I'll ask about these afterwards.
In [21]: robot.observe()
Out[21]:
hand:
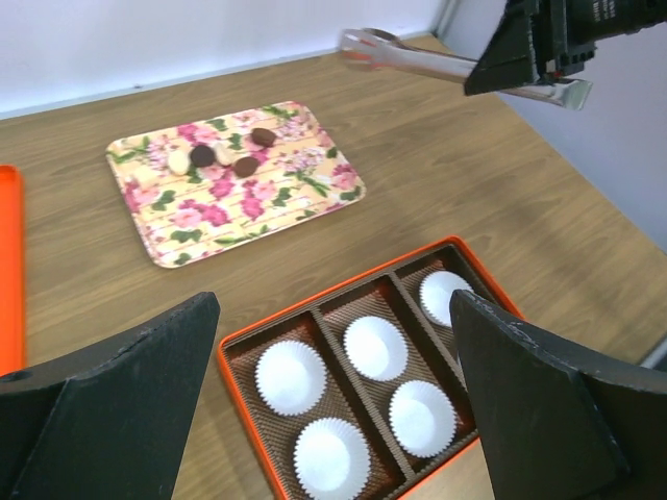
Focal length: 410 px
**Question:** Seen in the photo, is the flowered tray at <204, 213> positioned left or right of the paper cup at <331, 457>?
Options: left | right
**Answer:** left

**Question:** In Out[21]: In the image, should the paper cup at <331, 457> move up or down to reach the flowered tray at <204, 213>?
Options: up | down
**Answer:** up

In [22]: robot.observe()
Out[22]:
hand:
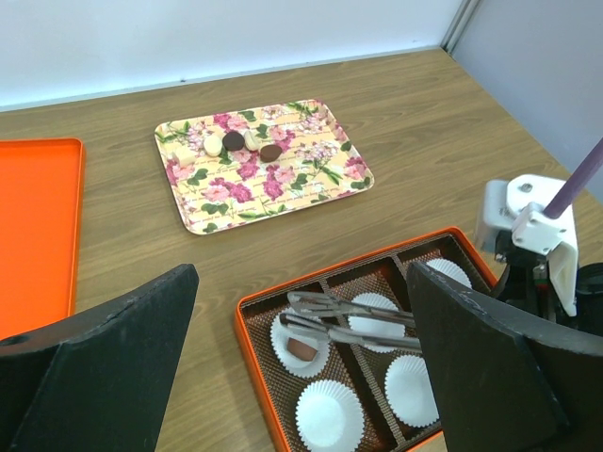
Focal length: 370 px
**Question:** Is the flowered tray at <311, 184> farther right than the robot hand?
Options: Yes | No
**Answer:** Yes

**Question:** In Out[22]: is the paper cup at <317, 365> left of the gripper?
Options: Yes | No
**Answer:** No

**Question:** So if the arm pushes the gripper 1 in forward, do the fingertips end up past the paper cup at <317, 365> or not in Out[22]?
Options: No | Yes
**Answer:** No

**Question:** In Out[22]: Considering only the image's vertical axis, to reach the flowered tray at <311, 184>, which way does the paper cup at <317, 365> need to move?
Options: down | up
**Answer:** up

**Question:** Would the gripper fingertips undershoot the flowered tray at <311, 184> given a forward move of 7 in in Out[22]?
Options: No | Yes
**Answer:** Yes

